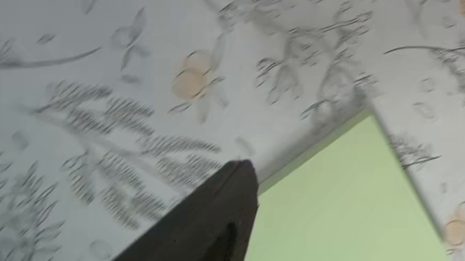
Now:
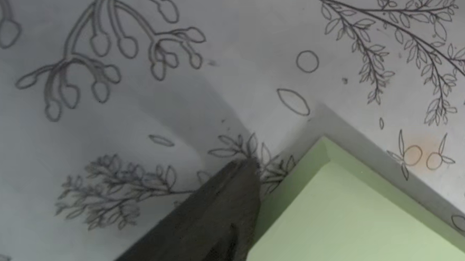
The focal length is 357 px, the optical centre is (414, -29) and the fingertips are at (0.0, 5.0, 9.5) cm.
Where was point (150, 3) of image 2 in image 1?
[351, 66]
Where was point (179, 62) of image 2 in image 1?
[366, 95]
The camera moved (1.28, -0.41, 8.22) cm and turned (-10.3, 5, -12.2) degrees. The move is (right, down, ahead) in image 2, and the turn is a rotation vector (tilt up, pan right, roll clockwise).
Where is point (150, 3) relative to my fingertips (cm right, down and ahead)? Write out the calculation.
Same point in image 1: (351, 66)
Lens distortion: small
Without the rotation = (351, 66) rotated by (10.3, -5, 12.2) degrees = (309, -17)
Shift in x = 309 − 150 = 159 px
Pixels from centre = 309 − 414 = -105 px
Depth = (focal length × move right − pixels from centre × move ahead) / shift = (357 × 1.28 − (-105) × 8.22) / 159 = (456.96 − (-863.1)) / 159 = 1320.06 / 159 = 8.3 cm
Right of the camera = (x − centre x) × depth / focal length = (150 − 414) × 8.3 / 357 = -6.1 cm
Down from the camera = (y − centre y) × depth / focal length = (3 − (-29)) × 8.3 / 357 = 0.7 cm
From the fingertips = (right, down, depth) − fingertips = (-6.1, 0.7, 8.3) − (0.0, 5.0, 9.5) = (-6.1, -4.3, -1.2) cm
Between the fingers? no
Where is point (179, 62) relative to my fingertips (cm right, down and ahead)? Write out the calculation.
Same point in image 1: (366, 95)
Lens distortion: small
Without the rotation = (366, 95) rotated by (10.3, -5, 12.2) degrees = (319, 13)
Shift in x = 319 − 179 = 140 px
Pixels from centre = 319 − 414 = -95 px
Depth = (focal length × move right − pixels from centre × move ahead) / shift = (357 × 1.28 − (-95) × 8.22) / 140 = (456.96 − (-780.9)) / 140 = 1237.86 / 140 = 8.8 cm
Right of the camera ≈ -5.8 cm
Down from the camera ≈ 2.1 cm
From the fingertips = (right, down, depth) − fingertips = (-5.8, 2.1, 8.8) − (0.0, 5.0, 9.5) = (-5.8, -2.9, -0.7) cm
Between the fingers? no
